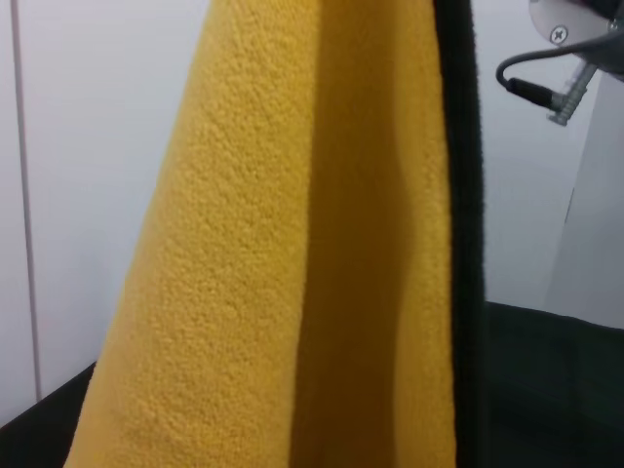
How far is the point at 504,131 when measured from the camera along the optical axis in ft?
2.263

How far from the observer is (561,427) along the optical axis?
535 millimetres

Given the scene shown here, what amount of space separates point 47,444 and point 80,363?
0.145 metres

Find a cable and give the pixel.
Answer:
(546, 55)

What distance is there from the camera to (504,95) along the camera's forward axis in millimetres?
676

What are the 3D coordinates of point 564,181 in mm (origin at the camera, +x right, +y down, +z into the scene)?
(297, -63, 689)

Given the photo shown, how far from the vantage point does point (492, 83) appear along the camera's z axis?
2.220 feet

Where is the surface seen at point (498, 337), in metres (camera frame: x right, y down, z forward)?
(0.221, 0.116, 0.684)

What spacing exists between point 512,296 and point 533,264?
5.2 centimetres

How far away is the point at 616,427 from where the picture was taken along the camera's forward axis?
0.539 m

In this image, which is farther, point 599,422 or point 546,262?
point 546,262

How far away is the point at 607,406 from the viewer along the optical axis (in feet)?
1.872

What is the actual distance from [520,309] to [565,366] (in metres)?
0.126

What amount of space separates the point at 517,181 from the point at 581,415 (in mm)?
276

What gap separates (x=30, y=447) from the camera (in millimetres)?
449

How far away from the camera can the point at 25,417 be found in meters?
0.482

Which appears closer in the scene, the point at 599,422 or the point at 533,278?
the point at 599,422
